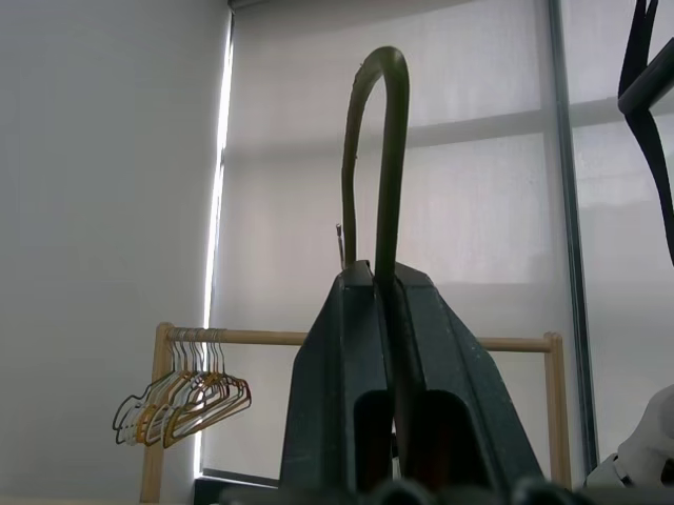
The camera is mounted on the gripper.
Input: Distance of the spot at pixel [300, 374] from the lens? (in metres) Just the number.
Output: 0.068
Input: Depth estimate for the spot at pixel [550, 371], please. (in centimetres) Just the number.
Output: 74.2
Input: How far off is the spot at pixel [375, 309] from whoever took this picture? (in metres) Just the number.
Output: 0.074
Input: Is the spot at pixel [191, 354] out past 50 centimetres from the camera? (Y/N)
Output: Y
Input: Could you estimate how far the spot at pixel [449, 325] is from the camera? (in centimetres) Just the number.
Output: 7.2
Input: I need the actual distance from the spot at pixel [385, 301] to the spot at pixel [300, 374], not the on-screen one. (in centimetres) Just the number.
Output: 2.2
